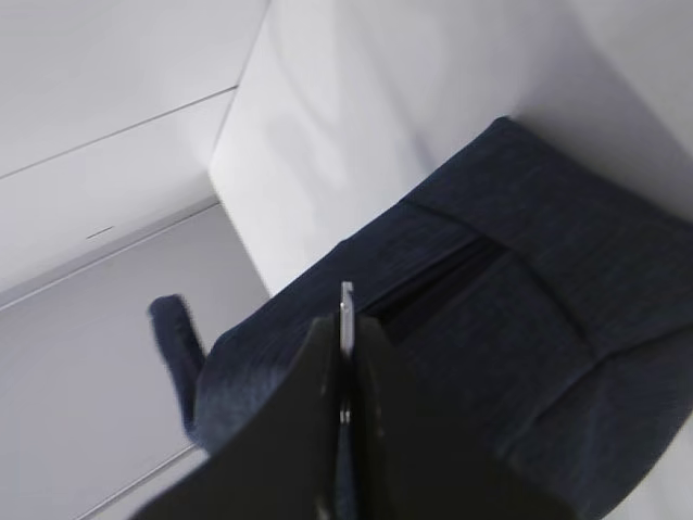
**depth from camera for pixel (563, 60)
a) 0.219 m
b) 0.119 m**
a) 0.219 m

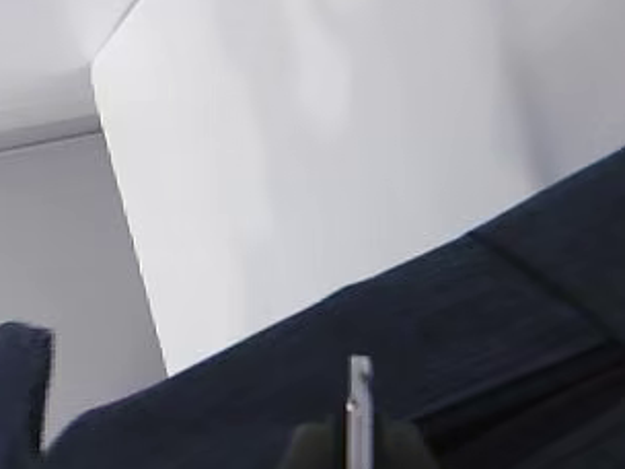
**depth from camera for pixel (595, 97)
a) 0.696 m
b) 0.290 m
c) 0.449 m**
b) 0.290 m

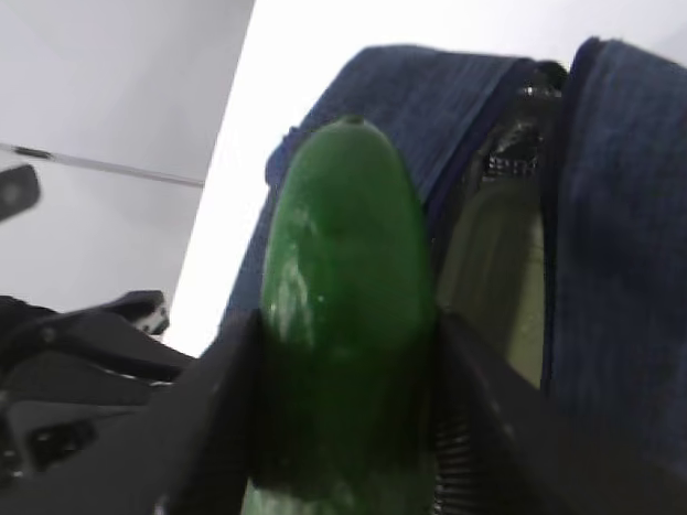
**depth from camera for pixel (140, 470)
a) 0.101 m
b) 0.043 m
c) 0.066 m**
c) 0.066 m

